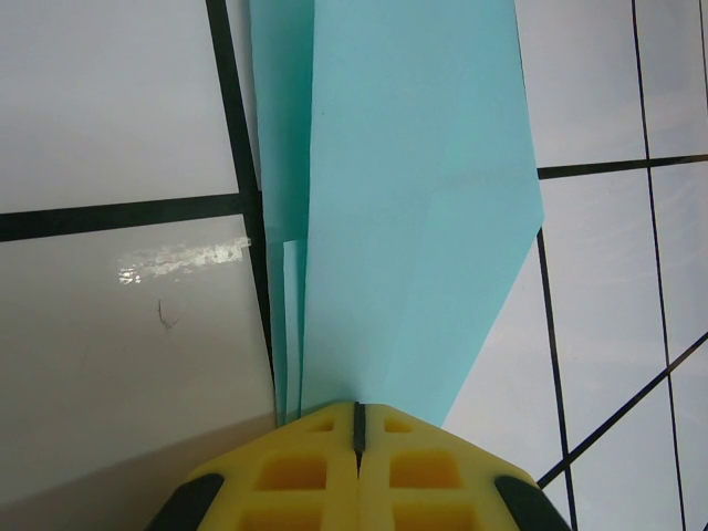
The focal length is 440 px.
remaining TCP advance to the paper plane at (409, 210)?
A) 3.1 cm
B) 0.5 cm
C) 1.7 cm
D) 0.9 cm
A
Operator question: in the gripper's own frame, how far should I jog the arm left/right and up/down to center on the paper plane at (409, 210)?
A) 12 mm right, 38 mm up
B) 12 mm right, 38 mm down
A
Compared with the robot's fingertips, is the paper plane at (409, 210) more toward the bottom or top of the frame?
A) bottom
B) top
B
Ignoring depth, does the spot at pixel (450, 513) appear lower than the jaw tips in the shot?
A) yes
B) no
A
